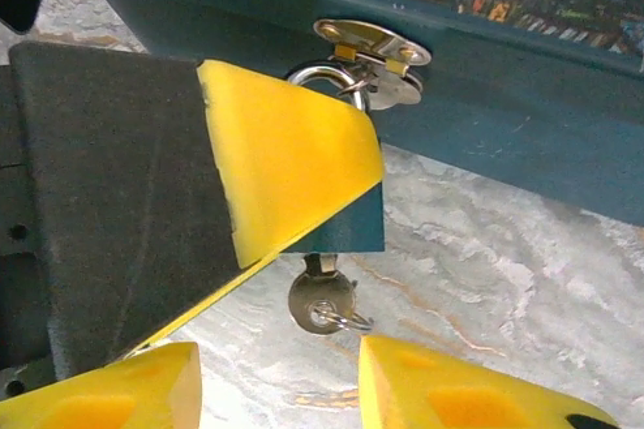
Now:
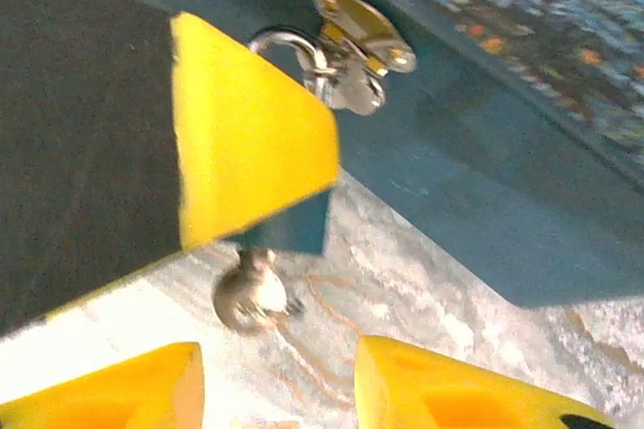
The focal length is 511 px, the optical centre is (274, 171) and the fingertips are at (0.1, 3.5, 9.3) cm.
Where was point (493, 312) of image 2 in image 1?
[551, 246]
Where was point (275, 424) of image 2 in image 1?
[339, 395]
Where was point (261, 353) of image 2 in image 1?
[328, 338]
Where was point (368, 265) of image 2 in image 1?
[406, 221]
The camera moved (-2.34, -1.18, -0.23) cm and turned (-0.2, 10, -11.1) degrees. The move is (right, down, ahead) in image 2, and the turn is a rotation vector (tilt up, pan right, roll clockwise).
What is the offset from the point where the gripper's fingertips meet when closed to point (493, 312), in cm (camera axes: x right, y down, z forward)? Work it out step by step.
Same point in image 1: (551, 246)
Lens distortion: small
With the camera's turn undone = (551, 246) rotated by (0.2, -10, 11.1) degrees = (427, 279)
Shift in x = 427 - 493 = -66 px
Pixels from centre = 427 - 274 = 153 px
Depth = (focal length * move right - pixels from centre * move ahead) / shift = (511 * (-2.34) - 153 * (-0.23)) / (-66) = (-1195.74 - (-35.19)) / (-66) = -1160.55 / (-66) = 17.6 cm
Right of the camera = (x - centre x) * depth / focal length = (493 - 274) * 17.6 / 511 = 7.5 cm
Down from the camera = (y - centre y) * depth / focal length = (312 - 171) * 17.6 / 511 = 4.9 cm
Offset = (right, down, depth) - fingertips = (7.5, 4.9, 17.6) - (0.1, 3.5, 9.3) = (7.4, 1.4, 8.3) cm
Between the fingers? no
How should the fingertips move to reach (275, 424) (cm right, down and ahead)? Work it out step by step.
Same point in image 1: (339, 395)
Lens distortion: small
With the camera's turn undone = (339, 395) rotated by (0.2, -10, 11.1) degrees = (206, 393)
Shift in x = 206 - 275 = -69 px
Pixels from centre = 206 - 274 = -68 px
Depth = (focal length * move right - pixels from centre * move ahead) / shift = (511 * (-2.34) - (-68) * (-0.23)) / (-69) = (-1195.74 - 15.64) / (-69) = -1211.38 / (-69) = 17.6 cm
Right of the camera = (x - centre x) * depth / focal length = (275 - 274) * 17.6 / 511 = 0.0 cm
Down from the camera = (y - centre y) * depth / focal length = (424 - 171) * 17.6 / 511 = 8.7 cm
Offset = (right, down, depth) - fingertips = (0.0, 8.7, 17.6) - (0.1, 3.5, 9.3) = (-0.1, 5.2, 8.3) cm
Between the fingers? no
